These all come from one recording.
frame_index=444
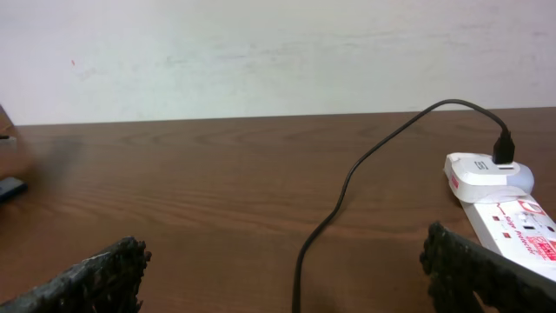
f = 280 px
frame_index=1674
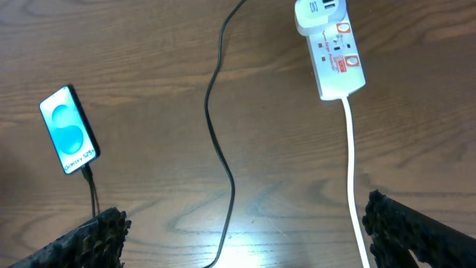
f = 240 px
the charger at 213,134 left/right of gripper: left
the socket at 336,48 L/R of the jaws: right
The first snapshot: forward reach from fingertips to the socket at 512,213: 16.0 cm
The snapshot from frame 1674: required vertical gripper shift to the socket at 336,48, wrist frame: 3.7 cm up
